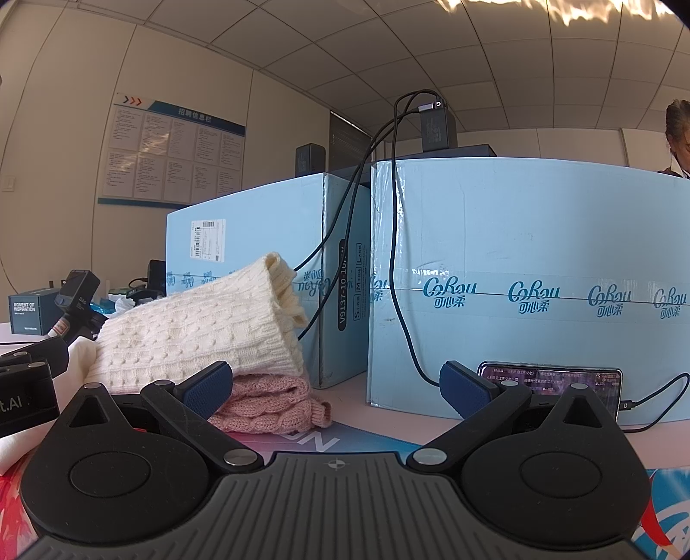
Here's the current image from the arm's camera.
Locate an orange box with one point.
I can't see the orange box here.
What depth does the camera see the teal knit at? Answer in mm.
This image doesn't seem to have a teal knit in it.
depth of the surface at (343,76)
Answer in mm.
The camera is 2577 millimetres from the surface at (343,76).
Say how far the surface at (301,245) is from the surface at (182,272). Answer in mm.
My estimate is 351 millimetres.
